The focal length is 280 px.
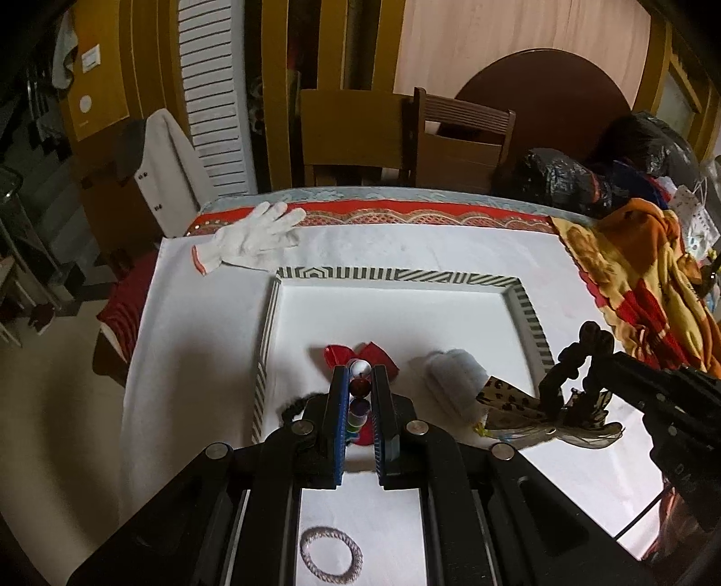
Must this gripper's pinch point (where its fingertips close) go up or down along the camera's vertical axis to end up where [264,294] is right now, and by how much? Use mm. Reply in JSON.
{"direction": "up", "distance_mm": 46}

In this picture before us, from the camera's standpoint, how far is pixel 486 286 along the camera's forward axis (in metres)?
0.36

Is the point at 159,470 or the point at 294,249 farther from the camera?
the point at 294,249

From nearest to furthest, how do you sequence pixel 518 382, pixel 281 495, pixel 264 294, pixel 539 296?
pixel 281 495, pixel 518 382, pixel 264 294, pixel 539 296

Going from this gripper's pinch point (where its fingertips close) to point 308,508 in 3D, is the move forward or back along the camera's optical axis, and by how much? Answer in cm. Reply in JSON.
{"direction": "forward", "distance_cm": 7.3}

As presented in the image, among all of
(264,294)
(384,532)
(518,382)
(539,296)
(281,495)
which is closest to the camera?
(281,495)

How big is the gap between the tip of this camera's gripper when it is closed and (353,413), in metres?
0.02

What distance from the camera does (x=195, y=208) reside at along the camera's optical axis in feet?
2.46

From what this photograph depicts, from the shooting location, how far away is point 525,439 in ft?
0.81

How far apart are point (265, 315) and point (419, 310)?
0.19m

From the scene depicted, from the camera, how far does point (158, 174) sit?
613 mm

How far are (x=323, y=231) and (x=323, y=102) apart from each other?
578mm

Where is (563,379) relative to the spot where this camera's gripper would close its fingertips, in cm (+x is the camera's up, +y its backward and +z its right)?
(-2.0, -2.4, 14.5)

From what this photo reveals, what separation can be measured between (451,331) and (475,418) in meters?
0.12

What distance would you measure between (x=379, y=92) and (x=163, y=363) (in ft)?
2.92

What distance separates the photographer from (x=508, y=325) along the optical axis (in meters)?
0.34

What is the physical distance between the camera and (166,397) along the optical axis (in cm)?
24.8

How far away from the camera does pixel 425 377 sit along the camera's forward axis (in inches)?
11.18

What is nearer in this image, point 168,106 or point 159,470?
point 159,470

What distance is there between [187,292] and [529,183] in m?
0.97

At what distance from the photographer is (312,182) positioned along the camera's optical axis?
0.92 metres

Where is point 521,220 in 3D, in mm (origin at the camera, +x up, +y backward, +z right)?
(182, -522, 355)

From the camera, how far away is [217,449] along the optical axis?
6.8cm

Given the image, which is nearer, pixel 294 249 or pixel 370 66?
pixel 294 249

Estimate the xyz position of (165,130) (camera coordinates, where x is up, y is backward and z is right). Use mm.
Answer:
(502, -534, -571)

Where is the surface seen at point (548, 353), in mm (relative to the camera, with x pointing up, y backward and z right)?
(-63, -283, 232)

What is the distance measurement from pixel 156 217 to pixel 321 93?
65.9cm
